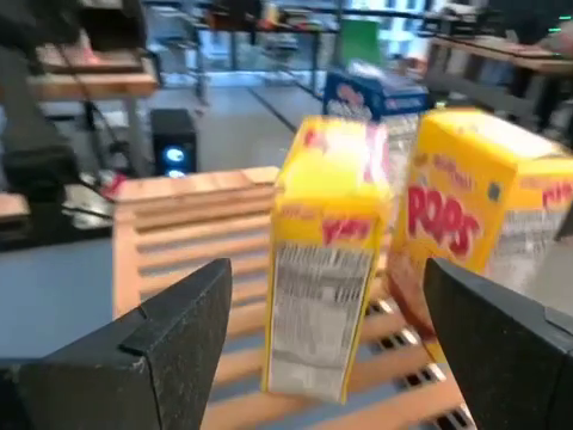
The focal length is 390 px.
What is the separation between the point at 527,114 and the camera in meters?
2.916

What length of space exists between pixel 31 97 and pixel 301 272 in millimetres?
520

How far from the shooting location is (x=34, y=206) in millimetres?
550

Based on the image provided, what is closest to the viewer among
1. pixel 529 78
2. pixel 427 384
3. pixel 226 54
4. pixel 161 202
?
pixel 427 384

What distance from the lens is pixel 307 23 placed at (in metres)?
4.176

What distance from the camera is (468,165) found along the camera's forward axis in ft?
0.581

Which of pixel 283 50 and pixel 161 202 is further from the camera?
pixel 283 50

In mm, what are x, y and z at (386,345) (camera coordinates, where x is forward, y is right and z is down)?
(235, 61, 79)

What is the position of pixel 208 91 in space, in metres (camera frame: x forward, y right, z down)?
(4.588, -0.913, -1.451)

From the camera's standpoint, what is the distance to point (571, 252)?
216.3 cm

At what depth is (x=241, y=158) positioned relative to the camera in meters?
3.013

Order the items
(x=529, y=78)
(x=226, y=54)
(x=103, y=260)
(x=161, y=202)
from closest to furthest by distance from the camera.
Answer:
(x=161, y=202), (x=103, y=260), (x=529, y=78), (x=226, y=54)

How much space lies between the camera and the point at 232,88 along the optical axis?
470.2 centimetres

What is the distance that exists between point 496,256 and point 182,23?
177.34 inches

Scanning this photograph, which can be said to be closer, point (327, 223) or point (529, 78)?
point (327, 223)

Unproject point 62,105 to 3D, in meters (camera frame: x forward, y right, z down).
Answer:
(2.899, -1.646, -0.805)

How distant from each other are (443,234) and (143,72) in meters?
1.608

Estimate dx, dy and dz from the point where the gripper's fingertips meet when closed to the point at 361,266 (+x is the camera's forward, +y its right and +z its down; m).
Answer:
(0.034, 0.013, 0.001)

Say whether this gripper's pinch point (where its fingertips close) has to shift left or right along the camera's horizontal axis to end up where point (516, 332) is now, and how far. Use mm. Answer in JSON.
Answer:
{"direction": "right", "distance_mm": 27}

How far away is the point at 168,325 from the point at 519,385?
0.063 m

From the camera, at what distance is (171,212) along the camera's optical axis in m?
0.346

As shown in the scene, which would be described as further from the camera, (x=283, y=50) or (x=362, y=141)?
(x=283, y=50)

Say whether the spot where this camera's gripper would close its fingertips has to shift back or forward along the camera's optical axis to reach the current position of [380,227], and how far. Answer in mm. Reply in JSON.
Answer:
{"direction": "forward", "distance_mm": 25}

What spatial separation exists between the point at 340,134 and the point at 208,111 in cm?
398.8

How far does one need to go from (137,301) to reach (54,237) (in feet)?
1.309

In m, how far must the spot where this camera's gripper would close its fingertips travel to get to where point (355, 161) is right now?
0.052

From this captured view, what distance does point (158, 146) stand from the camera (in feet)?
6.592
